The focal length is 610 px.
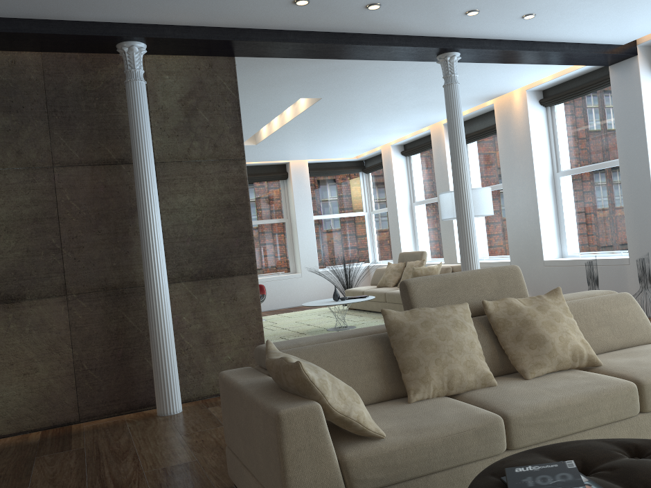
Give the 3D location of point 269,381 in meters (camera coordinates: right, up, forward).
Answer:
(-0.25, -0.62, 2.76)

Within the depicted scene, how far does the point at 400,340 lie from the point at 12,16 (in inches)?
139

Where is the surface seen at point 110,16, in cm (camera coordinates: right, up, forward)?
(-157, 166, 450)

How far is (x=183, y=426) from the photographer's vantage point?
172 inches

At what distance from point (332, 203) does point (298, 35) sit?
834 centimetres

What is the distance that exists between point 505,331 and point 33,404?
11.7 feet

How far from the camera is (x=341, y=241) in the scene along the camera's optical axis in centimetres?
1346

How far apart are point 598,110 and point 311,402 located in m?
6.78

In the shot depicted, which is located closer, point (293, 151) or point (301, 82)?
point (301, 82)

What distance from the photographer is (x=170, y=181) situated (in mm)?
5139

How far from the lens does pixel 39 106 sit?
4.79 metres

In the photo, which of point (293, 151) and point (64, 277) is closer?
point (64, 277)

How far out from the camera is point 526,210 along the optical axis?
8.52 meters

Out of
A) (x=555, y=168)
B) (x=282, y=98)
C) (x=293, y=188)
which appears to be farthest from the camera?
(x=293, y=188)

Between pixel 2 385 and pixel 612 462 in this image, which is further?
pixel 2 385

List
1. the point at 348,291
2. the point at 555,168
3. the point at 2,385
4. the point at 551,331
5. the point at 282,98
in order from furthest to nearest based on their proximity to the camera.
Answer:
the point at 348,291, the point at 555,168, the point at 282,98, the point at 2,385, the point at 551,331

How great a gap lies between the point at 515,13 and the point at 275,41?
208 cm

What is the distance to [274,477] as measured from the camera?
2.32m

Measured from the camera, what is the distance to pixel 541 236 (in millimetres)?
8306

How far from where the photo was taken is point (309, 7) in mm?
4690

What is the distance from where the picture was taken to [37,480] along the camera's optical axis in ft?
11.7

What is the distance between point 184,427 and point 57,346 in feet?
4.12

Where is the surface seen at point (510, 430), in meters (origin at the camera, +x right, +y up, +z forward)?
(0.79, -0.80, 2.61)
